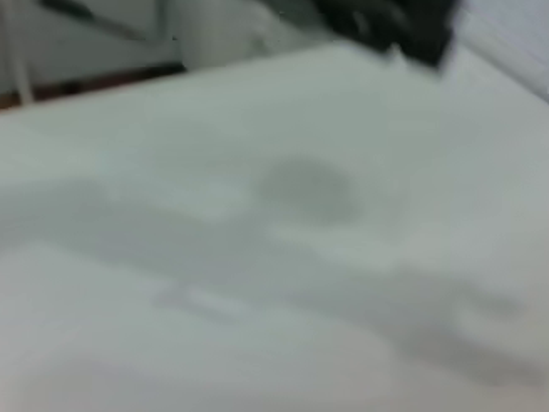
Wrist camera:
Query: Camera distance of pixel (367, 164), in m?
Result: 0.706 m
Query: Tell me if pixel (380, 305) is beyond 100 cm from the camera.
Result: No
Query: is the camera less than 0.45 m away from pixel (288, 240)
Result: No
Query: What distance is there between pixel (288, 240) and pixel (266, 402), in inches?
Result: 5.6 in
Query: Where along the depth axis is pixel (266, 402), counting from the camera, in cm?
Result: 51.3 cm
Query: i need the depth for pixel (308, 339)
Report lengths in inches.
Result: 21.8 in
